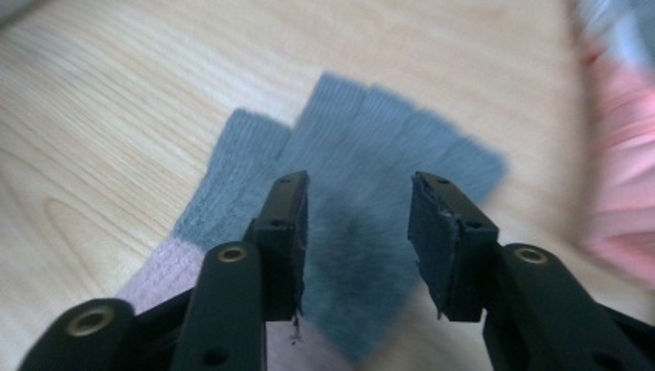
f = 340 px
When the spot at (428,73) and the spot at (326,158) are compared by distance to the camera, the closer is the spot at (326,158).
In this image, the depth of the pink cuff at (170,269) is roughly 5.3 inches.
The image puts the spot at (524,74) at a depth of 6.8 inches.
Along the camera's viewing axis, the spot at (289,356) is 4.7 inches out.
